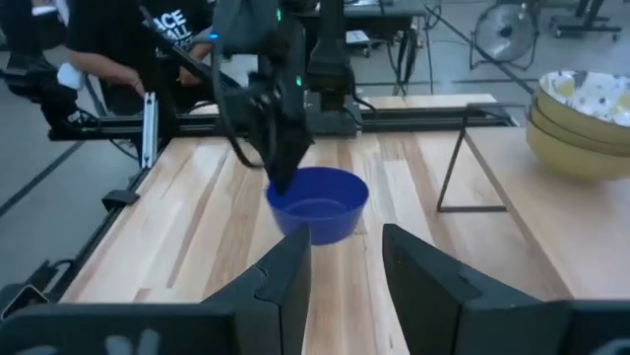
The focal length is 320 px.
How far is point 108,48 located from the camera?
124.8 cm

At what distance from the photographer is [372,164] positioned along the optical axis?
60.4 centimetres

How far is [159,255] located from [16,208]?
6.482ft

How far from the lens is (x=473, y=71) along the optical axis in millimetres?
2898

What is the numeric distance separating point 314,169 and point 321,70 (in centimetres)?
27.1

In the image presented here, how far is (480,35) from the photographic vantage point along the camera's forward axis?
124.50 inches

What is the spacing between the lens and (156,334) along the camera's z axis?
37 mm

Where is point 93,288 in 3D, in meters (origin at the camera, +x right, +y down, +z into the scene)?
(-0.293, 0.143, 0.416)

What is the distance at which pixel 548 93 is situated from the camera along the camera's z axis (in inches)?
12.20

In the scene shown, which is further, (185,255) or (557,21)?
(557,21)

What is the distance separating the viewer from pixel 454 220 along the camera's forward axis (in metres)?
0.482

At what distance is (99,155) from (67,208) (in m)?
0.542

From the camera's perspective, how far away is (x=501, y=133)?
15.52 inches

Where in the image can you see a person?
(117, 39)

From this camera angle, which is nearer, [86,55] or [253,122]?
[253,122]

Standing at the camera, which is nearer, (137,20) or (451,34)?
(137,20)

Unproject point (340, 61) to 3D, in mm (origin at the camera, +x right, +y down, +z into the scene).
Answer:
(44, -218, 593)

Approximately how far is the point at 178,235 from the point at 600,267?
0.489m
